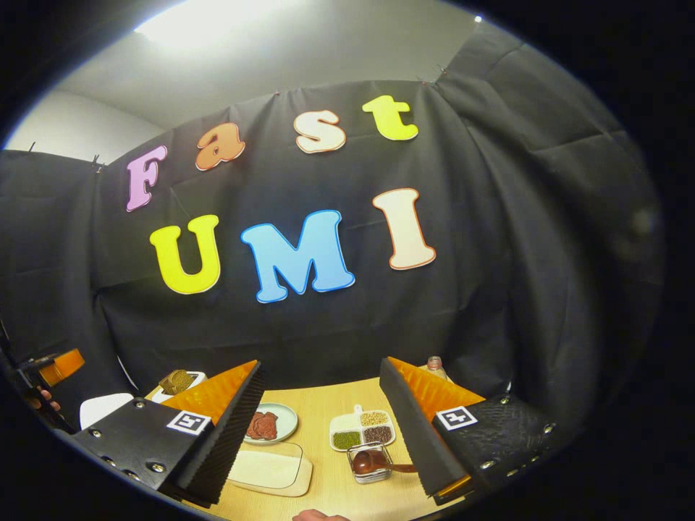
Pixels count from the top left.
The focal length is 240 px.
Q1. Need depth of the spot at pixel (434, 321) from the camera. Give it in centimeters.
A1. Estimated at 75.9 cm.

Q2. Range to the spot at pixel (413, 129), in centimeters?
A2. I'd estimate 81.4 cm.

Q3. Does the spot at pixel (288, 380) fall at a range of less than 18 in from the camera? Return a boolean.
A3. false

